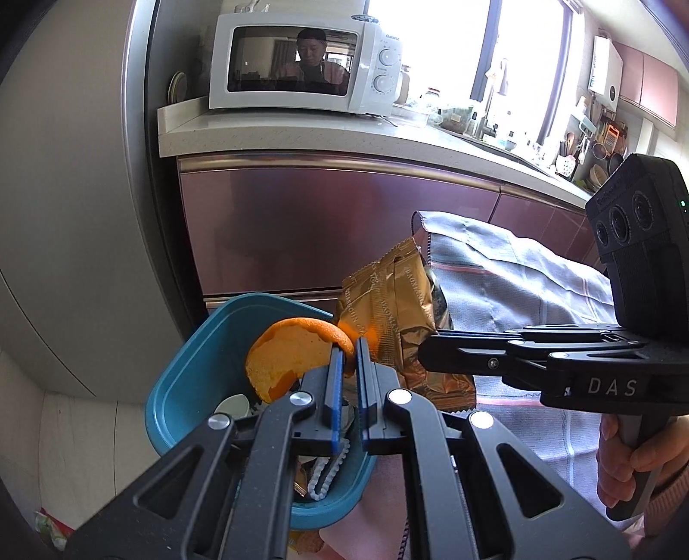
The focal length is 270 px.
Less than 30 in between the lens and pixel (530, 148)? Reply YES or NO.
NO
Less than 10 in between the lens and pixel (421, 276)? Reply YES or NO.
YES
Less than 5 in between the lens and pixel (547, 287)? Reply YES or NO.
NO
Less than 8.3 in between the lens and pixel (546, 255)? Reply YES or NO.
NO
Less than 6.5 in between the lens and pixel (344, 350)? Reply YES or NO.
YES
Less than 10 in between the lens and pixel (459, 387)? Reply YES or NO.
YES
